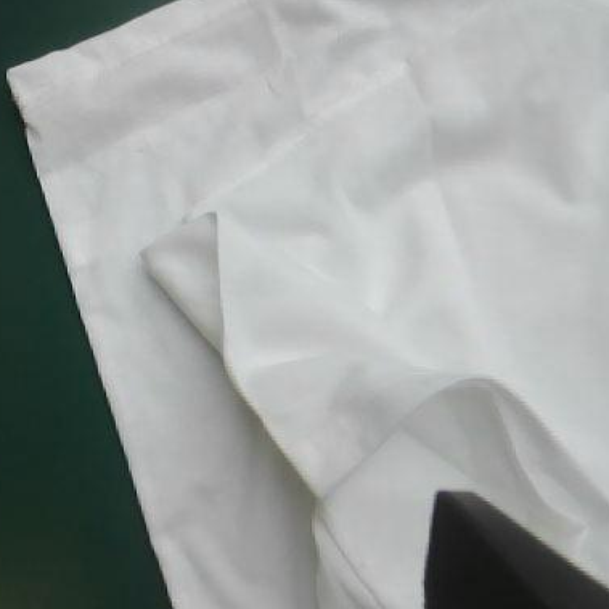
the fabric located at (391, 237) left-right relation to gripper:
right
